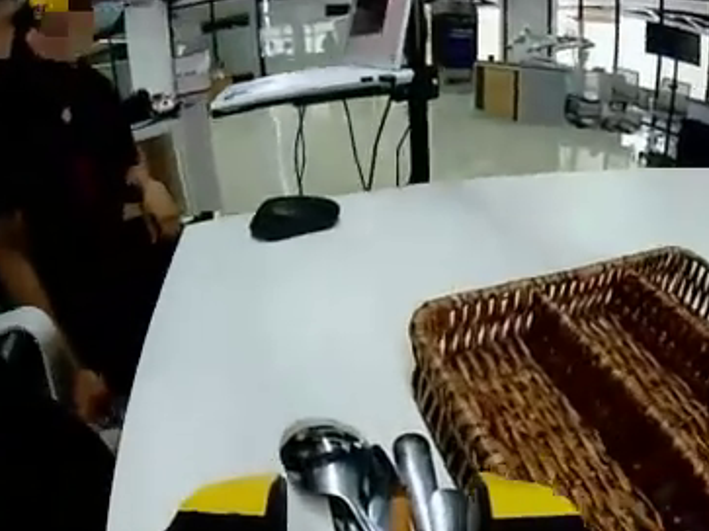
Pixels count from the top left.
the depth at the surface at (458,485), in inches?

6.9 in

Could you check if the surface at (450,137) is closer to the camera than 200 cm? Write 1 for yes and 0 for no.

0

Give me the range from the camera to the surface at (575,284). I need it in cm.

25.1 cm

